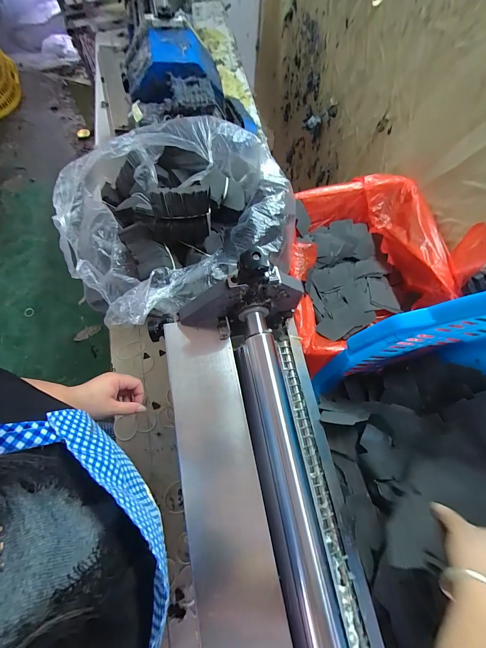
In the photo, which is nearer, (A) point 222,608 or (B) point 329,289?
(A) point 222,608

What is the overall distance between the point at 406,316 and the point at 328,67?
78.6 centimetres

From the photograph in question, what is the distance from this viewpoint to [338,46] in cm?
71.6

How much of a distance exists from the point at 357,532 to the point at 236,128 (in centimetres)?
70.4

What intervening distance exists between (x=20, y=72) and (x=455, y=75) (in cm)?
213.5

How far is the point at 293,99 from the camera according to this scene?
102.4 cm

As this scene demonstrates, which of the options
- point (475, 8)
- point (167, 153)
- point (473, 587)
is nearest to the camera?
point (473, 587)

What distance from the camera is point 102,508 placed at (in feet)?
0.738

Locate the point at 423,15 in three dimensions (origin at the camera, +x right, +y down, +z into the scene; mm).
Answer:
(318, -541, 494)

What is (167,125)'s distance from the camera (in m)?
0.538

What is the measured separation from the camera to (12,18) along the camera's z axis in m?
1.517

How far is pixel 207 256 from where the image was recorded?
54.1cm

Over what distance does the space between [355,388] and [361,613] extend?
0.327 metres

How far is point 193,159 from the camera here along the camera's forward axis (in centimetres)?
60.5

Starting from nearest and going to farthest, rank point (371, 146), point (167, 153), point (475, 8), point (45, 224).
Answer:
point (475, 8)
point (167, 153)
point (371, 146)
point (45, 224)

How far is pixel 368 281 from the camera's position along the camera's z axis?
0.630m

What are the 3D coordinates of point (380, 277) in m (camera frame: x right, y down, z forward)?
(0.307, -0.103, 0.629)

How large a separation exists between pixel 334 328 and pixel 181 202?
1.284ft

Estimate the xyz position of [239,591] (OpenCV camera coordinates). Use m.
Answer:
(-0.006, 0.449, 0.472)

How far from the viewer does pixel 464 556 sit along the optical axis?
27.9cm

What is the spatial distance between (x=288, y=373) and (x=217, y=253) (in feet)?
0.870

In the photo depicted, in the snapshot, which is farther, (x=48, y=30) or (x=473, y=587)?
(x=48, y=30)
